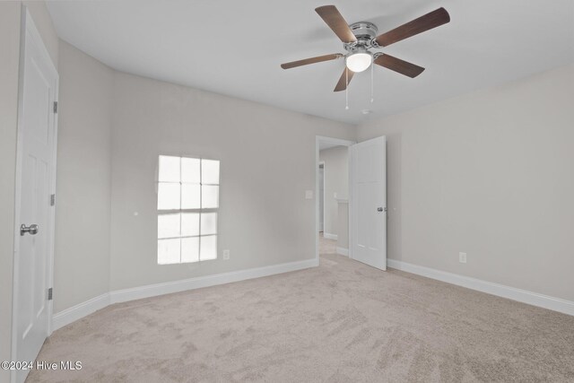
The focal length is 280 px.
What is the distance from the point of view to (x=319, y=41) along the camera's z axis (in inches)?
93.3

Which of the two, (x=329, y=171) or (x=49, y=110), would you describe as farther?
(x=329, y=171)

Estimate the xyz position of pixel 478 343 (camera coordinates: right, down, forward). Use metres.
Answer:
(1.47, 1.17, 2.14)

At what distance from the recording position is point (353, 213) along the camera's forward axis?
4.88 m

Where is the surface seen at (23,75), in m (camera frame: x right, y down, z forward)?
(-1.43, -0.63, 1.51)

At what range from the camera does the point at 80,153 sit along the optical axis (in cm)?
255

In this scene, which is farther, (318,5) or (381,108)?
(381,108)

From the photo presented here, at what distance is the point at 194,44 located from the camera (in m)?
2.43

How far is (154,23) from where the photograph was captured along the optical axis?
2156 mm

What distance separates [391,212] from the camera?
14.6 feet

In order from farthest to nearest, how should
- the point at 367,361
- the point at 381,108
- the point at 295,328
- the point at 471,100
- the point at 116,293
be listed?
1. the point at 381,108
2. the point at 471,100
3. the point at 116,293
4. the point at 295,328
5. the point at 367,361

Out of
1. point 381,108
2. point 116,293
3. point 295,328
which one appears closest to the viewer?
point 295,328

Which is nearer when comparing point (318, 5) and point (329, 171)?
point (318, 5)

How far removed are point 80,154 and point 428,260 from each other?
430 centimetres

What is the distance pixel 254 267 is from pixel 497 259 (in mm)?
2958

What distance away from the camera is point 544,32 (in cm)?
221

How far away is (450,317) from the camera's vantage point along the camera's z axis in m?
2.60

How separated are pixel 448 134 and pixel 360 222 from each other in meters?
1.86

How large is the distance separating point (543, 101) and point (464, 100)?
0.80 metres

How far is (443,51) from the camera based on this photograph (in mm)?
2508

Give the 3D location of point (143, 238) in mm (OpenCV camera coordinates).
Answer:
(-1583, 513, 3064)

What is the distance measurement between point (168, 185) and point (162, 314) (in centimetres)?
138

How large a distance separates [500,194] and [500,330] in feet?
5.14
